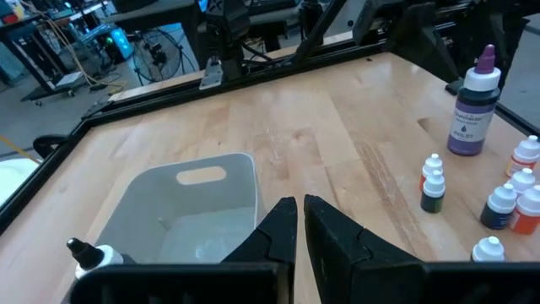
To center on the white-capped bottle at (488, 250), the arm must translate right.
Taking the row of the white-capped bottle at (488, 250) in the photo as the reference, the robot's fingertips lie above it.
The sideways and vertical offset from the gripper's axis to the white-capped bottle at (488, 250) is 5.6 inches right and 2.9 inches down.
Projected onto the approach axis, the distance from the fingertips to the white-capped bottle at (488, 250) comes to 2.4 inches.
